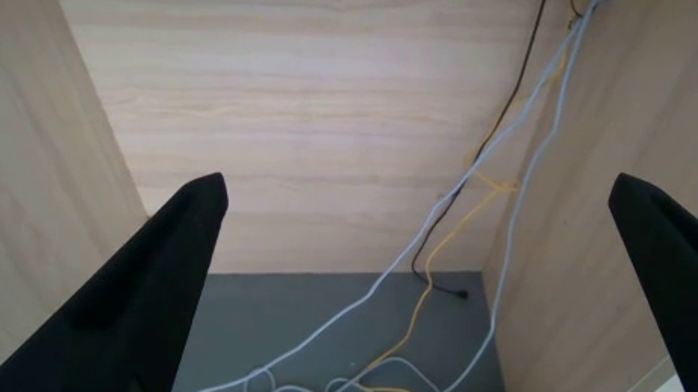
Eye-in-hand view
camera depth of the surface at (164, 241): 0.102 m.
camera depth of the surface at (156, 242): 0.101 m.
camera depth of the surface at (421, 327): 1.064 m.
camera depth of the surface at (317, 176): 0.935 m.
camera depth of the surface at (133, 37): 0.731 m.
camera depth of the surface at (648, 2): 0.563 m.
